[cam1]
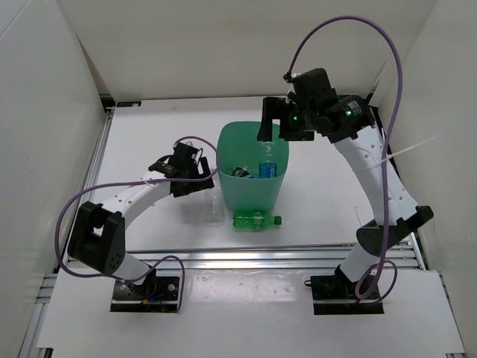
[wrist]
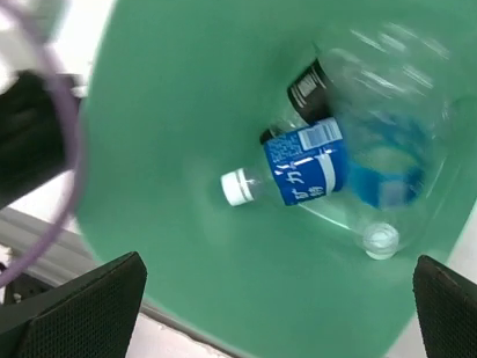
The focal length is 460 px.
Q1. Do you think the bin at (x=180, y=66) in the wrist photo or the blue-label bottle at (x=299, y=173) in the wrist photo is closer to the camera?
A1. the bin

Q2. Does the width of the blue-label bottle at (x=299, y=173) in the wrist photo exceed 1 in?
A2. yes

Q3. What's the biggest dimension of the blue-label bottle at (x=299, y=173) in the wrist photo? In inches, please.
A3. approx. 4.4 in

